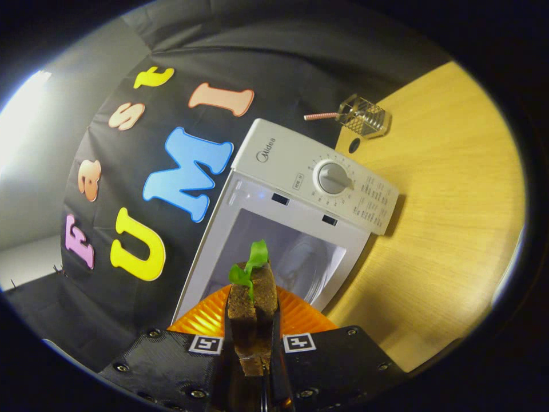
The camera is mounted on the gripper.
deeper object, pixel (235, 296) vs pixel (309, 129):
pixel (309, 129)
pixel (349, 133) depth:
0.567 meters
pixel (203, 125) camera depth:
0.621 meters
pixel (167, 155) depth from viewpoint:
0.616 meters
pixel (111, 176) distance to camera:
0.596 meters
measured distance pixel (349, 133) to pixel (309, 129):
0.148 meters
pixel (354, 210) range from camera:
0.224 meters
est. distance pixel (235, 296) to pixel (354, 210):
0.187 meters
